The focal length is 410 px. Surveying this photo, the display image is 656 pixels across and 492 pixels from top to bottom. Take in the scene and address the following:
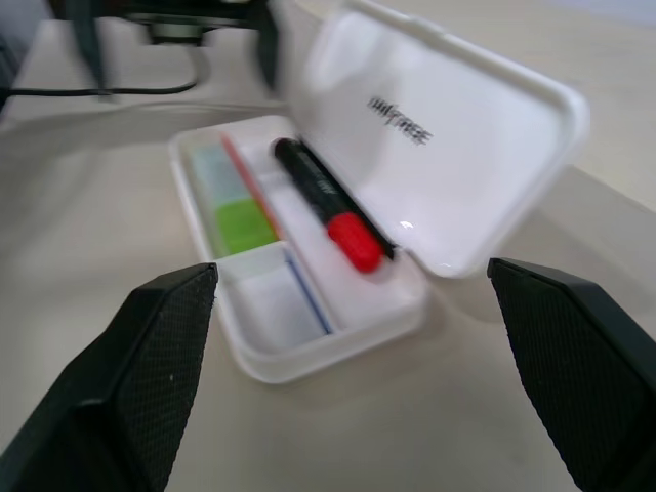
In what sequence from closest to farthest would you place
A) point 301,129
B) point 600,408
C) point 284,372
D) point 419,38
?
point 600,408
point 284,372
point 419,38
point 301,129

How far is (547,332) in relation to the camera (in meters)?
0.076

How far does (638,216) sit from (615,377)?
229 millimetres

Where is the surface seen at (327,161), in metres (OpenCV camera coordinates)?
(0.004, -0.053, 0.254)

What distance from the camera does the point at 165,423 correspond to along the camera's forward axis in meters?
0.068

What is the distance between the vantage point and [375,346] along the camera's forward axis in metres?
0.175

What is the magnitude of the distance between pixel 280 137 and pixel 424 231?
0.494ft

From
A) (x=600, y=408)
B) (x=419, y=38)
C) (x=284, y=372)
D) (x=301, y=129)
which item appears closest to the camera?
(x=600, y=408)

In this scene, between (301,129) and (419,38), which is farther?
(301,129)

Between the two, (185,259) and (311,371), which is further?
(185,259)

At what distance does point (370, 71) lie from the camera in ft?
0.781

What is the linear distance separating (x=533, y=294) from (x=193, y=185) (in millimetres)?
227

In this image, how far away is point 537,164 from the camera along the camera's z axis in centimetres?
15.2

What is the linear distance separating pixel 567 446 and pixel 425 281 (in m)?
0.133

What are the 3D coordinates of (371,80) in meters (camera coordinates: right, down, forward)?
(0.029, -0.097, 0.237)

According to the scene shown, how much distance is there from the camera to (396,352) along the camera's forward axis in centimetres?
17.3

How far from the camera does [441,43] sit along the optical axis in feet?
0.638

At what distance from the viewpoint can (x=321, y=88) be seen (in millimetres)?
275

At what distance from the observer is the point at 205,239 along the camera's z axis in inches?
8.93

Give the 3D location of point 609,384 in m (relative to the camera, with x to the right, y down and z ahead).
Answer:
(0.044, 0.021, 0.061)

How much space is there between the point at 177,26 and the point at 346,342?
0.185m

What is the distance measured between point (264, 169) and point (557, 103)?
0.178m

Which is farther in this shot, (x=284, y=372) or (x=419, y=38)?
(x=419, y=38)
